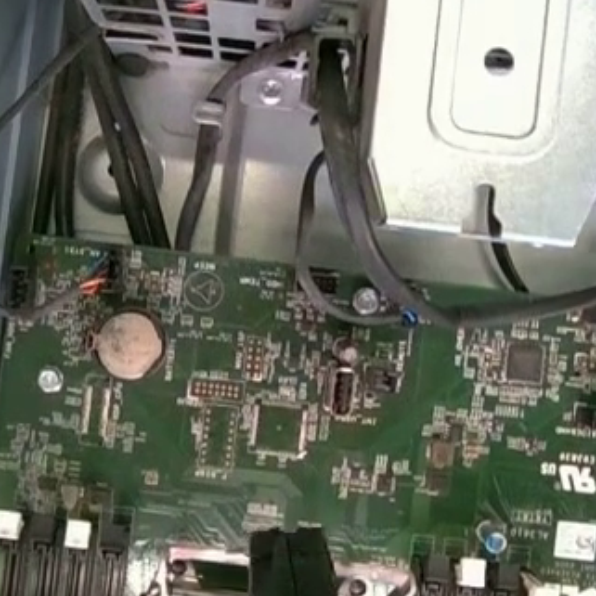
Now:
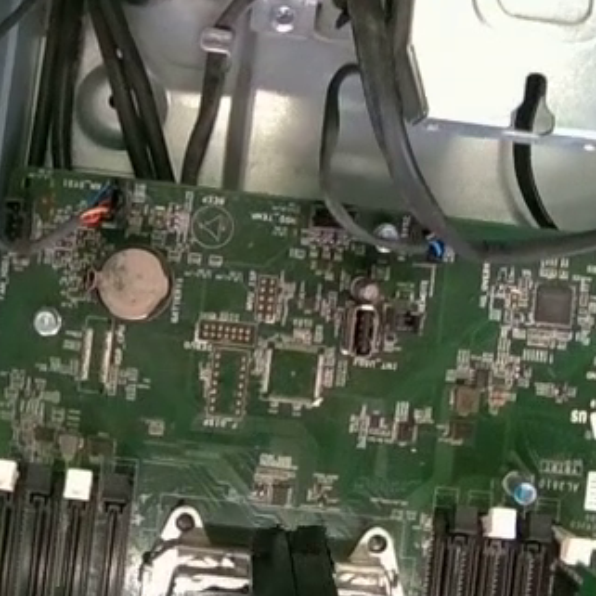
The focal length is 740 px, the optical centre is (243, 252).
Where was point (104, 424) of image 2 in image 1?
[103, 474]
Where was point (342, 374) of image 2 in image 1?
[325, 428]
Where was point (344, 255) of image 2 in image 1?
[327, 317]
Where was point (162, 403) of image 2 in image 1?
[157, 455]
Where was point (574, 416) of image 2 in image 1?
[544, 469]
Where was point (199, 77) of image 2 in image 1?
[192, 145]
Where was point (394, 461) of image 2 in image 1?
[373, 510]
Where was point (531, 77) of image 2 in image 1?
[480, 187]
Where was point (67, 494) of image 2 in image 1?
[68, 543]
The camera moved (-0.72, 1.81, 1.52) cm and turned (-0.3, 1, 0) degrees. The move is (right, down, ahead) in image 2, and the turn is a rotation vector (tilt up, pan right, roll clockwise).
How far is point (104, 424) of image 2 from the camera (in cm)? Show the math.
Match in image 1: (103, 474)
Lens distortion: small
With the camera's turn undone = (103, 474) rotated by (0.3, -1, 0) degrees = (90, 471)
Disparity in y = 471 − 424 = 47 px
Pixels from centre = 471 − 252 = 219 px
Depth = (focal length × move down − pixels from centre × move ahead) ÷ disparity = (740 × 1.81 − 219 × 1.52) ÷ 47 = (1339.4 − 332.88) ÷ 47 = 1006.52 ÷ 47 = 21.4 cm
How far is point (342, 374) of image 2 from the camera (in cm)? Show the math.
Match in image 1: (325, 428)
Lens distortion: small
With the camera's turn undone = (325, 428) rotated by (0.3, -1, 0) degrees = (312, 424)
Disparity in y = 424 − 374 = 50 px
Pixels from centre = 424 − 252 = 172 px
Depth = (focal length × move down − pixels from centre × move ahead) ÷ disparity = (740 × 1.81 − 172 × 1.52) ÷ 50 = (1339.4 − 261.44) ÷ 50 = 1077.96 ÷ 50 = 21.6 cm
